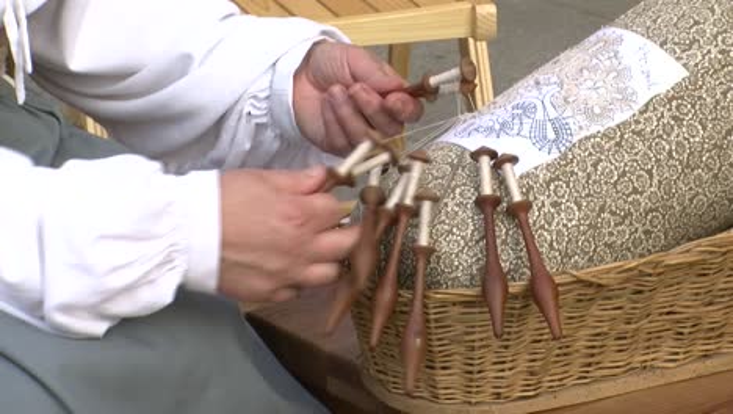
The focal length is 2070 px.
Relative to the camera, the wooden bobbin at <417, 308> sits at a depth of 146 centimetres.
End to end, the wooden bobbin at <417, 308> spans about 14 centimetres.
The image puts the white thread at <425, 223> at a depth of 148 centimetres.
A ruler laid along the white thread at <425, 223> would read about 3 centimetres.
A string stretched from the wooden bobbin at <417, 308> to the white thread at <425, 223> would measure 6 centimetres.
